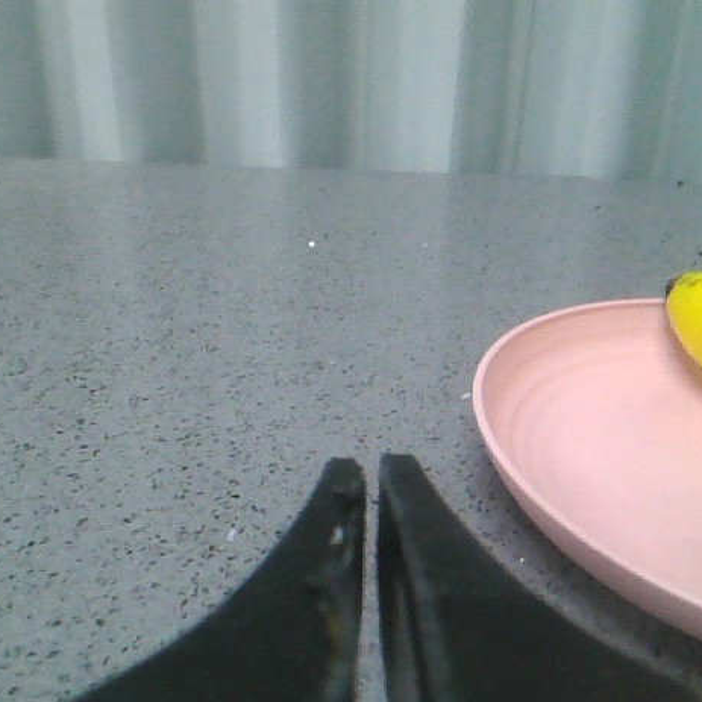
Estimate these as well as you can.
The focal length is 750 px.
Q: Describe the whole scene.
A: A speckled grey surface fills most of the view, with a pale, vertically folded backdrop behind it. A pink plate sits at the right, cut off by the edge of the photo, with part of a yellow object with a dark tip on it. Dark, blurry gripper fingers reach in from the bottom.
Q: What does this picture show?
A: It shows a robot gripper over a speckled grey surface, with a pink plate holding a partly visible yellow object on the right.
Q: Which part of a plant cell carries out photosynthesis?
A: The chloroplast
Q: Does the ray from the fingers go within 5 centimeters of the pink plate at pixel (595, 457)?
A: no
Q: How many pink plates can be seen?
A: One
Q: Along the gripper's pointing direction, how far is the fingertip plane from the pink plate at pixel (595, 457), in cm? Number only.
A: 13.6
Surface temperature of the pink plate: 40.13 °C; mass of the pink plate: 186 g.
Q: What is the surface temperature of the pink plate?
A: 40.13 °C
